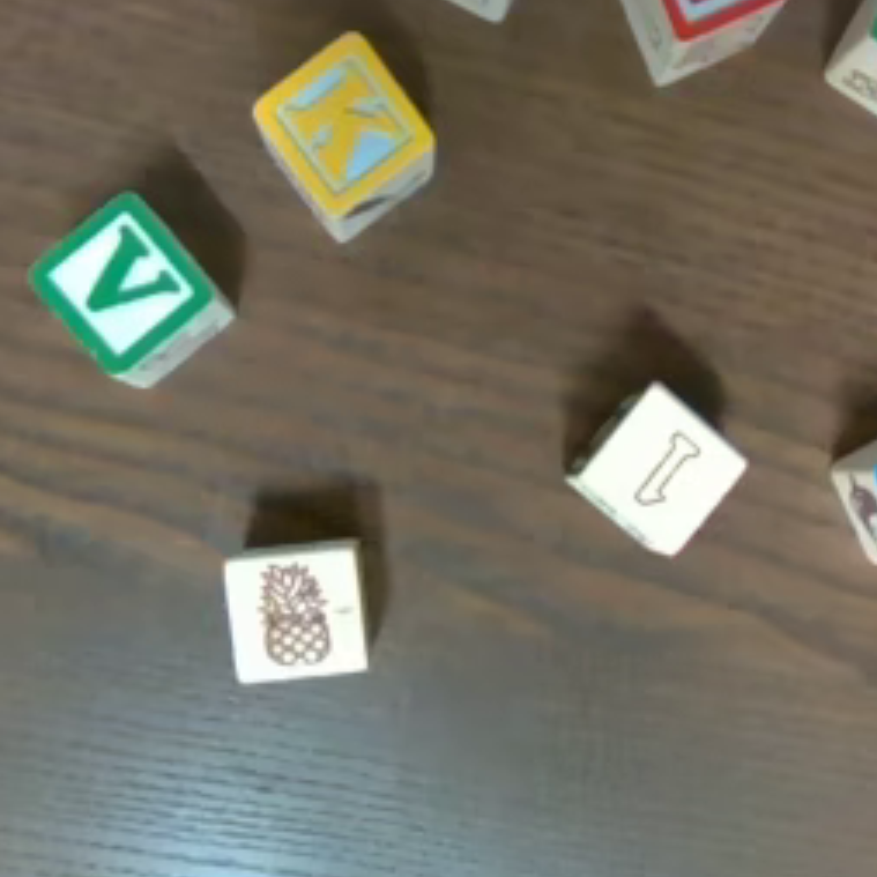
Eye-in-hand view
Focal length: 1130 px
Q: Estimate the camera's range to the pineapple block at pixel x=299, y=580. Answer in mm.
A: 261
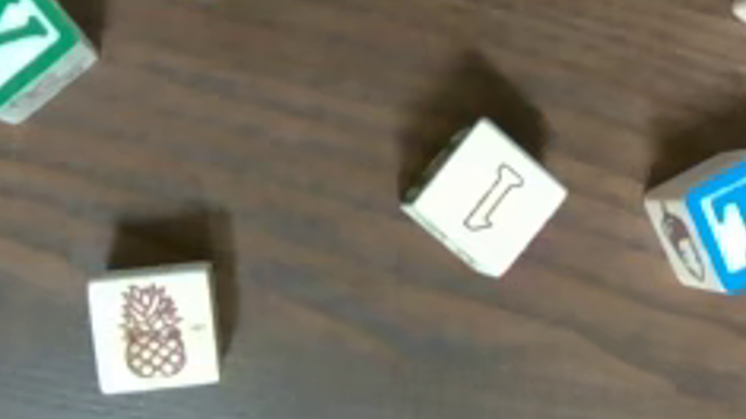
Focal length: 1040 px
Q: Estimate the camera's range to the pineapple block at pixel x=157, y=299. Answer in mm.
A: 261
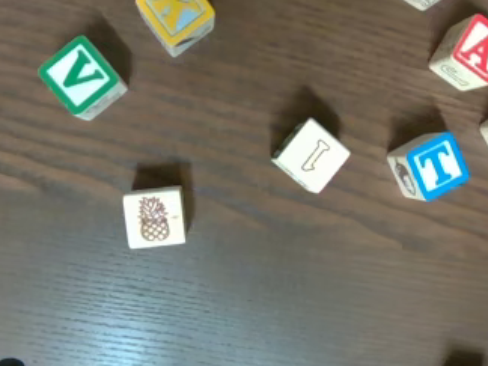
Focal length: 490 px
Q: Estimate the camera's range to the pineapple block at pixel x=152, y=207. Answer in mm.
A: 261
